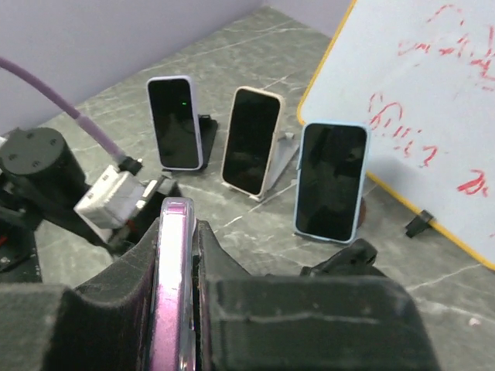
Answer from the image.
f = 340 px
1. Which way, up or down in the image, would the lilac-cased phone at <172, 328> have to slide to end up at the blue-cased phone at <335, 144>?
up
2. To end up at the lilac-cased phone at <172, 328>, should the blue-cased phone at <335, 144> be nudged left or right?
left
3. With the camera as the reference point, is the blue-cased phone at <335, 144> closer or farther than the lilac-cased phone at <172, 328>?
farther
